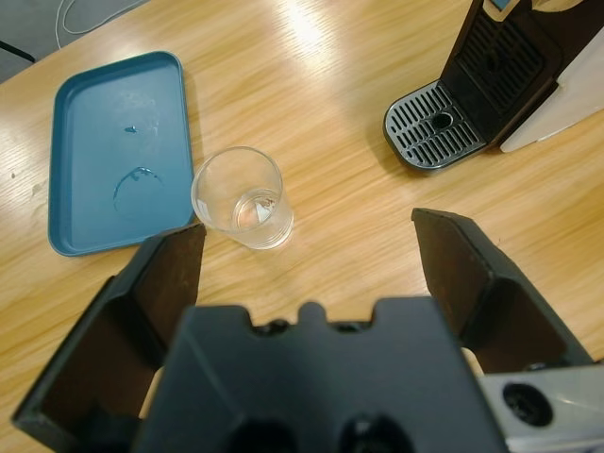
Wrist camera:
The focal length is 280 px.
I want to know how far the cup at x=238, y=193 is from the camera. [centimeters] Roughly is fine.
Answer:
30 centimeters
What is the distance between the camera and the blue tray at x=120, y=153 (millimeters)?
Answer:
327 millimeters
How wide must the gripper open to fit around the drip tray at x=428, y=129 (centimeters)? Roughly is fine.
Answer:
7 centimeters
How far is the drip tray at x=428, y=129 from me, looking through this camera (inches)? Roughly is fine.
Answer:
11 inches
